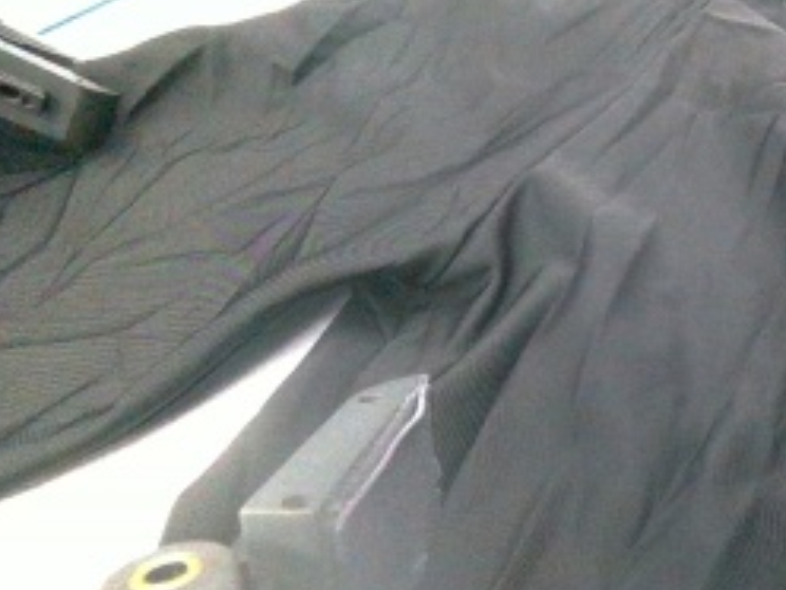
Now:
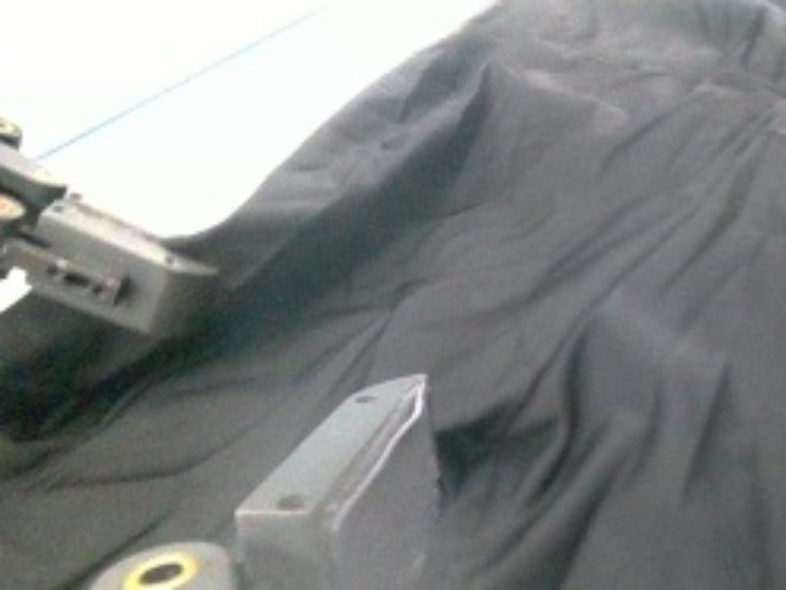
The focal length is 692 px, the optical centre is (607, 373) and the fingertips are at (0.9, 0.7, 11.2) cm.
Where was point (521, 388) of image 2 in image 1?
[455, 238]
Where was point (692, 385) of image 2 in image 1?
[622, 238]
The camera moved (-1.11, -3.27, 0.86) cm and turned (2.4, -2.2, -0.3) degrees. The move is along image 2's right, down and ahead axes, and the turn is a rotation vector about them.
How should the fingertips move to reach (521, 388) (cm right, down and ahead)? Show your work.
Same point in image 1: (455, 238)
Lens distortion: small
With the camera's turn undone = (455, 238) rotated by (-2.4, 2.2, 0.3) degrees = (484, 268)
Parallax in y = 268 − 388 = -120 px
Pixels from centre = 268 − 373 = -105 px
Depth = (focal length × move down − pixels from centre × move ahead) / parallax = (692 × (-3.27) − (-105) × 0.86) / (-120) = (-2262.84 − (-90.3)) / (-120) = -2172.54 / (-120) = 18.1 cm
Right of the camera = (x − centre x) × depth / focal length = (521 − 607) × 18.1 / 692 = -2.2 cm
Down from the camera = (y − centre y) × depth / focal length = (388 − 373) × 18.1 / 692 = 0.4 cm
Offset = (right, down, depth) − fingertips = (-2.2, 0.4, 18.1) − (0.9, 0.7, 11.2) = (-3.1, -0.3, 6.9) cm
Between the fingers? no
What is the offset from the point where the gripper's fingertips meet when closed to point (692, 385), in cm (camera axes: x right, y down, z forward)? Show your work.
Same point in image 1: (622, 238)
Lens distortion: small
With the camera's turn undone = (622, 238) rotated by (-2.4, 2.2, 0.3) degrees = (649, 268)
Parallax in y = 268 − 385 = -117 px
Pixels from centre = 268 − 373 = -105 px
Depth = (focal length × move down − pixels from centre × move ahead) / parallax = (692 × (-3.27) − (-105) × 0.86) / (-117) = (-2262.84 − (-90.3)) / (-117) = -2172.54 / (-117) = 18.6 cm
Right of the camera = (x − centre x) × depth / focal length = (692 − 607) × 18.6 / 692 = 2.3 cm
Down from the camera = (y − centre y) × depth / focal length = (385 − 373) × 18.6 / 692 = 0.3 cm
Offset = (right, down, depth) − fingertips = (2.3, 0.3, 18.6) − (0.9, 0.7, 11.2) = (1.4, -0.4, 7.4) cm
Between the fingers? no
